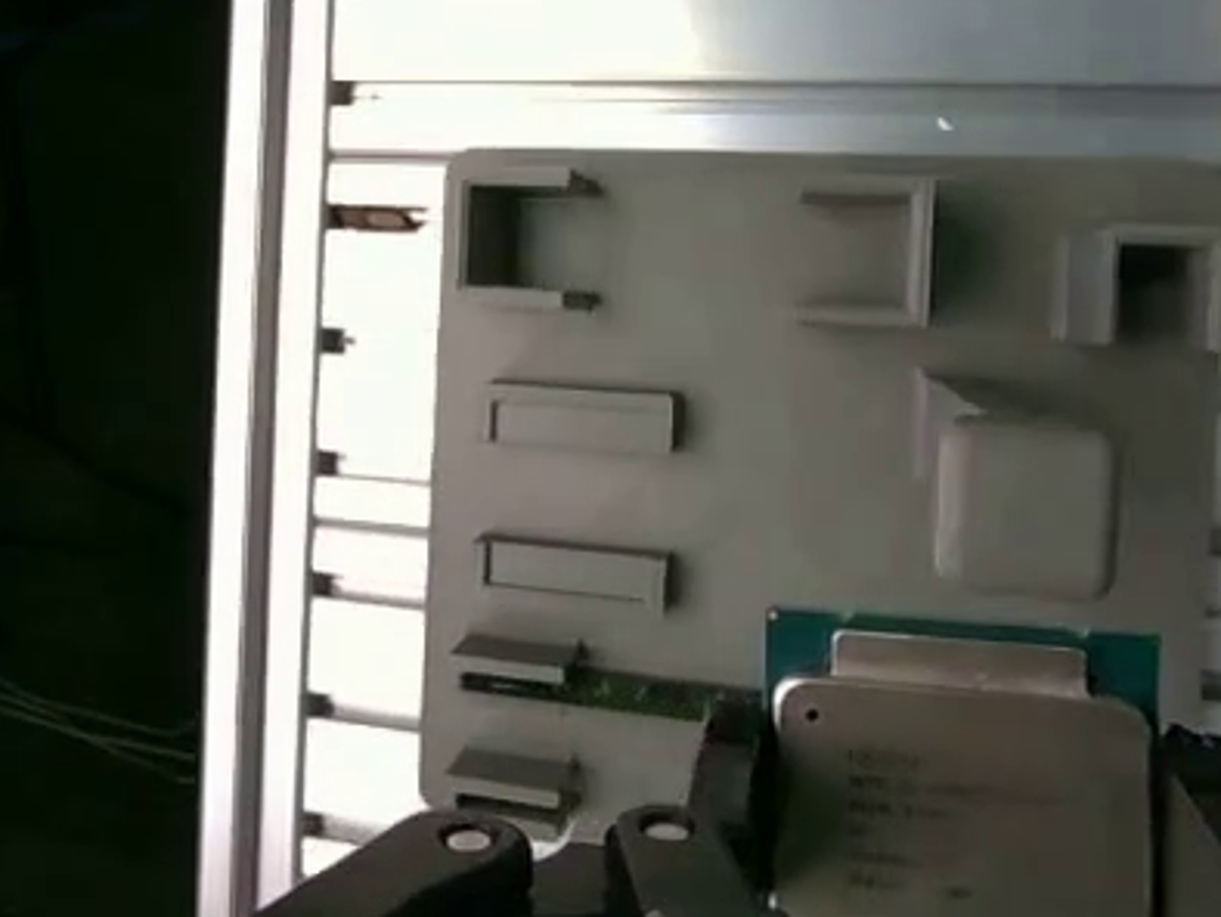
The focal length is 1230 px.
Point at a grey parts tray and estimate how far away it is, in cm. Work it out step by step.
Position in the image: (745, 385)
Endpoints: (434, 491), (1208, 506)
Size in the image = sqrt((1208 - 434)^2 + (506 - 491)^2) = 774 px
Real size ≈ 21.6 cm
Distance from the camera = focal length * real size / size in the image = 1230 * 21.6 / 774 = 34.3 cm
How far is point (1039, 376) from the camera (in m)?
0.34
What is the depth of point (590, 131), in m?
0.37
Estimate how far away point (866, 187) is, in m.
0.31
